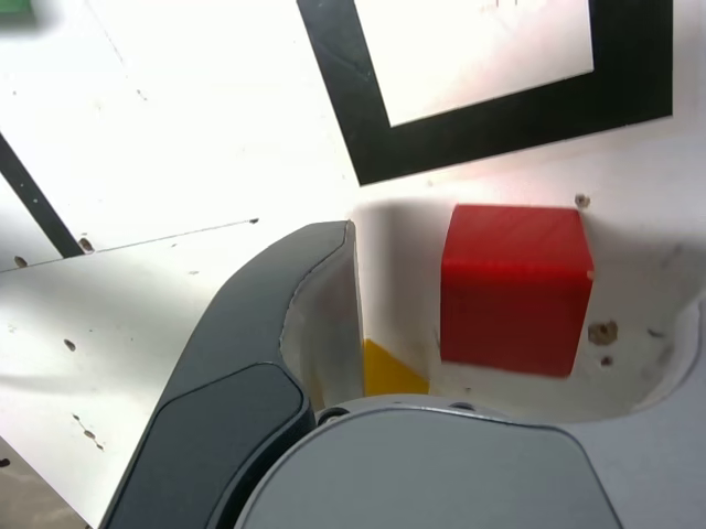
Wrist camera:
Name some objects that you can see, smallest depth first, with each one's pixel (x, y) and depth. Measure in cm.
red cube: [516, 282], 11.8 cm
yellow block: [384, 374], 19.8 cm

